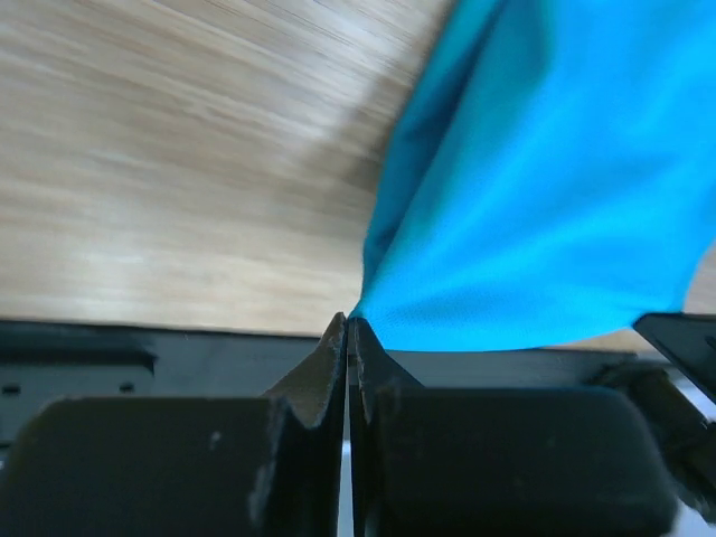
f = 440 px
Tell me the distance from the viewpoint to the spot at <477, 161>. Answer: The camera is 143 millimetres from the spot at <477, 161>.
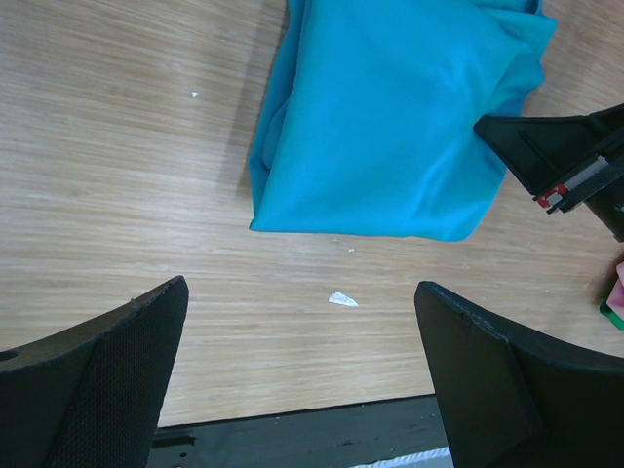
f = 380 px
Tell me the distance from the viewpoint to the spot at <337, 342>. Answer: The camera is 392 millimetres from the spot at <337, 342>.
